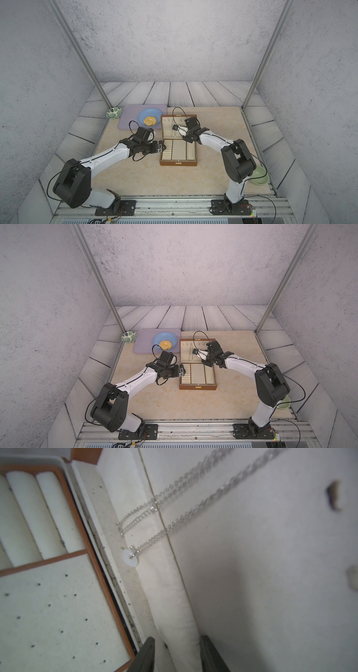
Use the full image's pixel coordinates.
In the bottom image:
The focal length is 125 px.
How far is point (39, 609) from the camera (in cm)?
8.2
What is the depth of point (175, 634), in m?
0.101
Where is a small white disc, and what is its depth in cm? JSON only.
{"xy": [130, 558], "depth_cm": 10.6}
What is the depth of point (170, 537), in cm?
8.8
